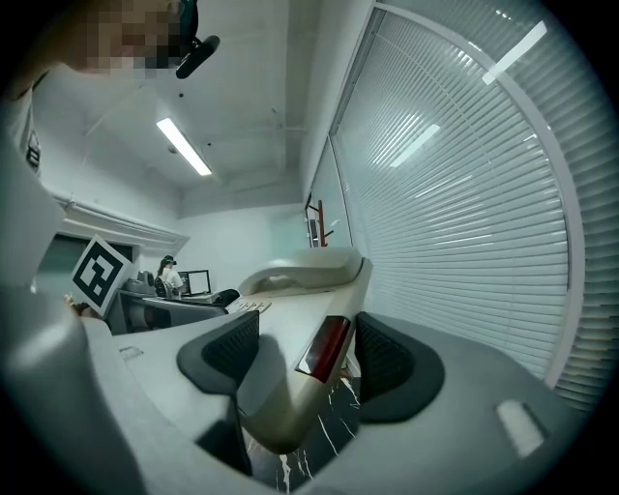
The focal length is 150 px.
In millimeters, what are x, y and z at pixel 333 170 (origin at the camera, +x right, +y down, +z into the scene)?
(238, -678, 1271)

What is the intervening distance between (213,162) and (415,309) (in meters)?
3.64

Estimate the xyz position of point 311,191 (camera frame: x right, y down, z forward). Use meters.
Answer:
(0.067, -0.815, 2.244)

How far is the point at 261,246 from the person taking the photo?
2.95 meters

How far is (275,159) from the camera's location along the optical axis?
282.3cm

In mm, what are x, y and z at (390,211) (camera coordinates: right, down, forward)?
(407, -157, 655)

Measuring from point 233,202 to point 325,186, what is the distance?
235.2cm

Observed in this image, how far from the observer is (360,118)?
2.370 ft

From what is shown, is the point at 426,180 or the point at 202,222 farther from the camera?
the point at 202,222

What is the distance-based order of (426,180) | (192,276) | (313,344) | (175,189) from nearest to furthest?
(313,344) < (426,180) < (192,276) < (175,189)

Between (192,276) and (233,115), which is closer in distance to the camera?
(233,115)

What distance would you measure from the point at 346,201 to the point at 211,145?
8.575 ft

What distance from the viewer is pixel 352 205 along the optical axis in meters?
1.02

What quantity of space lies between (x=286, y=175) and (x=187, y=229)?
2.66 metres

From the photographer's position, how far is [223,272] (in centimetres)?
280.4

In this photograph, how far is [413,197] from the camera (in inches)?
19.81

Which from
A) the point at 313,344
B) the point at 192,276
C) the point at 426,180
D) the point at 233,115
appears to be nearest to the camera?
the point at 313,344

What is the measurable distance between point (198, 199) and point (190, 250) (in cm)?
121.5

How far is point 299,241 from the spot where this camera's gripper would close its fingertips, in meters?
2.95

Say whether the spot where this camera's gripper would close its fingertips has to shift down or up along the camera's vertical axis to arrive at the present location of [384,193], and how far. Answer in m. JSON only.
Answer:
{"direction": "up", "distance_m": 0.306}

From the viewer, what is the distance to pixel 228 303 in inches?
58.03

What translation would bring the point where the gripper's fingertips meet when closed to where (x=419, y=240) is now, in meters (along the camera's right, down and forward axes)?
(0.457, -0.064, 0.397)

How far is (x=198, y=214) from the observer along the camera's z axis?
2.87m

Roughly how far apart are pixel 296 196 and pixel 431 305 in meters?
3.11

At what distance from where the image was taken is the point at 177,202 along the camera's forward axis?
8.954 feet

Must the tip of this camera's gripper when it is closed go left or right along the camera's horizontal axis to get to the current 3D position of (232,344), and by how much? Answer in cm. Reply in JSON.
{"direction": "left", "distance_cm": 3.5}
